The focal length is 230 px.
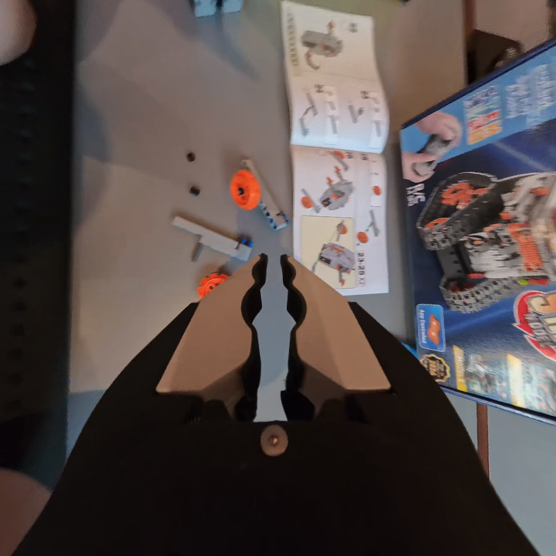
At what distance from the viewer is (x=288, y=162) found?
28.3cm

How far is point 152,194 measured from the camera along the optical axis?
24.8 centimetres

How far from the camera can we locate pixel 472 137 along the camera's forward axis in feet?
0.774

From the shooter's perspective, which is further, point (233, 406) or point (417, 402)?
point (233, 406)

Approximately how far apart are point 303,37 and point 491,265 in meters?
0.340

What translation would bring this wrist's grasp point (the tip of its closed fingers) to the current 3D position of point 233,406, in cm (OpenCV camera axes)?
(-4.8, 15.5, 10.5)

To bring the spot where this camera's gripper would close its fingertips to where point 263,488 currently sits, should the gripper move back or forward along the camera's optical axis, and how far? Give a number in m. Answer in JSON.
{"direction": "back", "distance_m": 0.110}

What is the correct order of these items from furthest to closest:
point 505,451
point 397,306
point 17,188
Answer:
point 505,451 > point 397,306 > point 17,188

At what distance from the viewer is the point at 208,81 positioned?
0.868 feet

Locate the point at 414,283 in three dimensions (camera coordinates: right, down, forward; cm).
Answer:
(16.7, 0.7, 28.5)

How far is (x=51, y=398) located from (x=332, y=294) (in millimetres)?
273

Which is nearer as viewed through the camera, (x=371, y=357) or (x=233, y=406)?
(x=371, y=357)

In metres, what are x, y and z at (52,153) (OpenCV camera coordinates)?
(-0.208, -0.115, 0.215)

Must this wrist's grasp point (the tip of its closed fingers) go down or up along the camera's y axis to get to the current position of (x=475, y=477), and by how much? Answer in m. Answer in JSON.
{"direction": "down", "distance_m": 0.054}

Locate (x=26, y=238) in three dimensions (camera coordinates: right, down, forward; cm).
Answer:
(-22.1, -3.5, 20.5)

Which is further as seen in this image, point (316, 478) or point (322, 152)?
point (322, 152)

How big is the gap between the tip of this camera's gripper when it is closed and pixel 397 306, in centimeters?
22.9

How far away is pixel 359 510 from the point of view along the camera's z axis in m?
0.041

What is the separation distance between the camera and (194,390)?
64mm

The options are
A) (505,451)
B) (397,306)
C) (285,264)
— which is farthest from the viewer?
(505,451)

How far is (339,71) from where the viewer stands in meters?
0.291

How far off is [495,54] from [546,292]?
0.410 metres

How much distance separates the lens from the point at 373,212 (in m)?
0.301

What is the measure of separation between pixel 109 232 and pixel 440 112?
376mm

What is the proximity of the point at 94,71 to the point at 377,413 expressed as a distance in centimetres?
37.2

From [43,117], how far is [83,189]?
65 mm

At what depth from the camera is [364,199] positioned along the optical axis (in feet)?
0.972
